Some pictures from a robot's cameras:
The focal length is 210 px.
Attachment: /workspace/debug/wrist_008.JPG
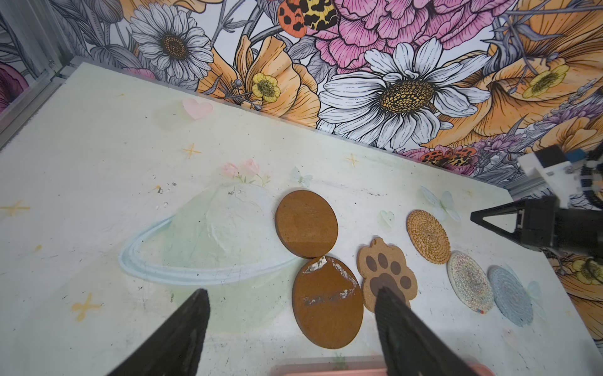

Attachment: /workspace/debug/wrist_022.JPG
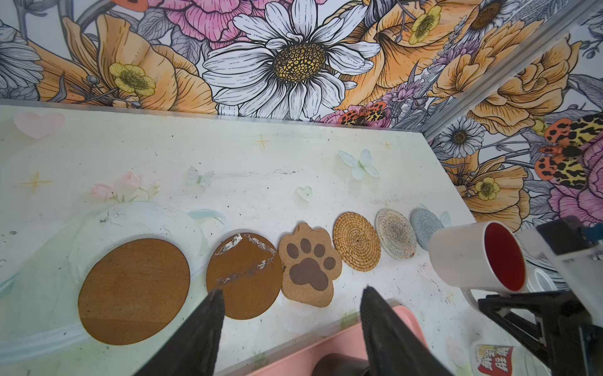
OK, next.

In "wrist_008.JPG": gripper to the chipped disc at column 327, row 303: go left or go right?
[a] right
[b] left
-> a
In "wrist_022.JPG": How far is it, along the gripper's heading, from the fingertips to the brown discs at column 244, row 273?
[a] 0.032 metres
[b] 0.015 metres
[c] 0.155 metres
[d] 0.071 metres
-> c
